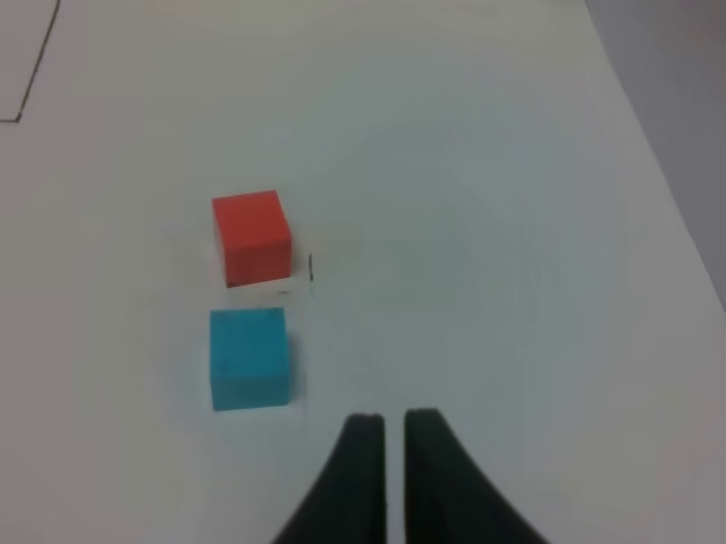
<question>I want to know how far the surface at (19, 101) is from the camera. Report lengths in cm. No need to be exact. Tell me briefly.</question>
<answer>That's 50 centimeters.</answer>
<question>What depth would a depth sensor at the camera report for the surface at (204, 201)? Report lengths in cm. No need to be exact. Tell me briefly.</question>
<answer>Approximately 47 centimeters.</answer>
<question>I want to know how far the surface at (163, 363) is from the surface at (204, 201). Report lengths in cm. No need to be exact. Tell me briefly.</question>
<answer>They're about 13 centimeters apart.</answer>
